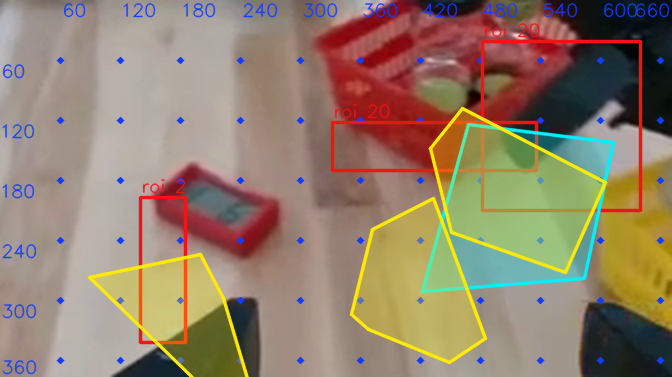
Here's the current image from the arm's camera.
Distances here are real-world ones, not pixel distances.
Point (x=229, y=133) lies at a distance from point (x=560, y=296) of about 223mm.
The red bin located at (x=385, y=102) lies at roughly 445mm from the camera.
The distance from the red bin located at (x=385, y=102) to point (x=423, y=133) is 29mm.
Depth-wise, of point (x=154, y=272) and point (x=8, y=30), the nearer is point (x=154, y=272).
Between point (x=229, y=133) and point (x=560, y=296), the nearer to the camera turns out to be point (x=560, y=296).
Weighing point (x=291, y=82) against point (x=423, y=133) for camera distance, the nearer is point (x=423, y=133).
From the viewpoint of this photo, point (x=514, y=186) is 453mm away.
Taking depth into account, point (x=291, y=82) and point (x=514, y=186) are 170mm apart.
